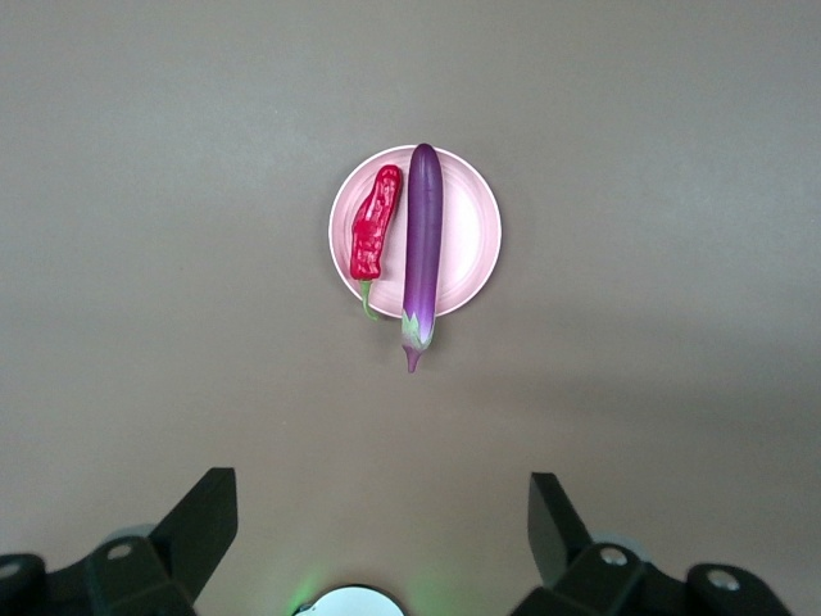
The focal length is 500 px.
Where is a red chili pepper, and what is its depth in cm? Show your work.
Pixel: (368, 227)
Edge pixels: (361, 290), (384, 165)
Size in pixels = sqrt((384 - 361)**2 + (290 - 165)**2) = 127 px
True size ~ 14.4 cm
Depth = focal length * true size / size in pixels = 500 * 14.4 / 127 = 56.7 cm
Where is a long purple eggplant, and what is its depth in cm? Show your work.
Pixel: (426, 170)
Edge pixels: (418, 362), (427, 146)
Size in pixels = sqrt((427 - 418)**2 + (362 - 146)**2) = 216 px
True size ~ 24.0 cm
Depth = focal length * true size / size in pixels = 500 * 24.0 / 216 = 55.6 cm
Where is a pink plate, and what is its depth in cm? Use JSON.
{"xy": [471, 227], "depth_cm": 58.1}
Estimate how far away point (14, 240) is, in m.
0.619
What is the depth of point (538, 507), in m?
0.138
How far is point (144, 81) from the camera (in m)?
0.578
